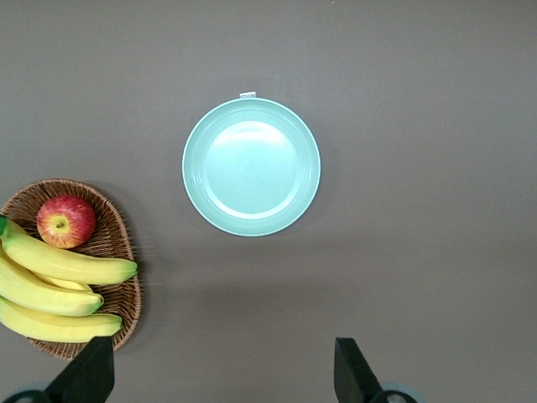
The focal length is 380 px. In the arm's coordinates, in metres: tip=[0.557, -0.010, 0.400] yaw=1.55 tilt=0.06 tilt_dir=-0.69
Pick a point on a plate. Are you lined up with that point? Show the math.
Plate: pixel (251, 165)
Where the gripper would land: (252, 209)
Offset right in the picture ≈ 0.000 m
Offset up in the picture ≈ 0.065 m
Picture right, in the arm's axes = (cos(yaw), sin(yaw)) = (cos(1.55), sin(1.55)) = (0.021, 1.000)
Picture up, in the arm's axes = (-sin(yaw), cos(yaw)) = (-1.000, 0.021)
Move = offset right × picture right + offset up × picture up = 0.000 × (0.021, 1.000) + 0.065 × (-1.000, 0.021) = (-0.065, 0.001) m
Target = tip + move = (0.557, -0.010) + (-0.065, 0.001) = (0.492, -0.009) m
Length of the move = √((-0.065)² + 0.001²) = 0.065 m
Lined up (within 0.02 m)? 0.065 ≥ 0.02, so no
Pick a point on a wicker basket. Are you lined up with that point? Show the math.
Wicker basket: pixel (108, 242)
Where the gripper would land: (252, 209)
Offset right in the picture ≈ -0.215 m
Offset up in the picture ≈ -0.046 m
Picture right, in the arm's axes = (cos(yaw), sin(yaw)) = (cos(1.55), sin(1.55)) = (0.021, 1.000)
Picture up, in the arm's axes = (-sin(yaw), cos(yaw)) = (-1.000, 0.021)
Move = offset right × picture right + offset up × picture up = -0.215 × (0.021, 1.000) + (-0.046) × (-1.000, 0.021) = (0.041, -0.216) m
Target = tip + move = (0.557, -0.010) + (0.041, -0.216) = (0.598, -0.226) m
Length of the move = √(0.041² + (-0.216)²) = 0.220 m
Lined up (within 0.02 m)? 0.220 ≥ 0.02, so no
